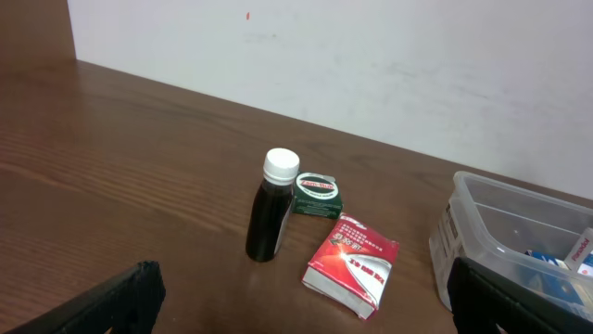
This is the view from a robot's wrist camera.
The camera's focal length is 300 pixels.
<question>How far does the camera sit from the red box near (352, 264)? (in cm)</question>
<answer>It's roughly 27.8 cm from the lens.</answer>
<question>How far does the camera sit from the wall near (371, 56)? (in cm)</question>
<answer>It's roughly 54.2 cm from the lens.</answer>
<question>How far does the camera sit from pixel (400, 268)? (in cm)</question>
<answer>It's roughly 33.8 cm from the lens.</answer>
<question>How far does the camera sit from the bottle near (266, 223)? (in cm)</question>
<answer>It's roughly 27.2 cm from the lens.</answer>
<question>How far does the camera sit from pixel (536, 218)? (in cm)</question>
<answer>It's roughly 32.2 cm from the lens.</answer>
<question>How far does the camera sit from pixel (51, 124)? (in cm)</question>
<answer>It's roughly 41.9 cm from the lens.</answer>
